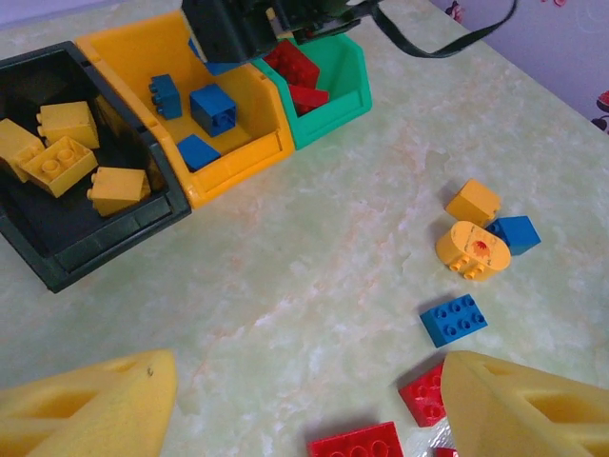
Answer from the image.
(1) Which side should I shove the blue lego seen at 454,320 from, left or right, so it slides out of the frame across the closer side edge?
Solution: left
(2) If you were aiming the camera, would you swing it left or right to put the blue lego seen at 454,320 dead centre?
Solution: right
